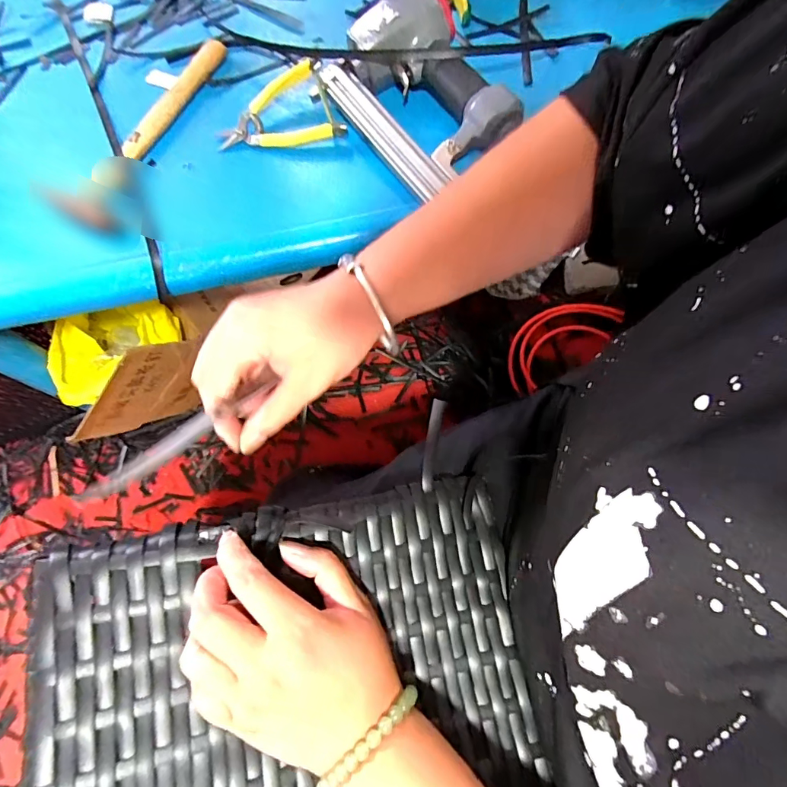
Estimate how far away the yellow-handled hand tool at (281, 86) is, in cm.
47.0
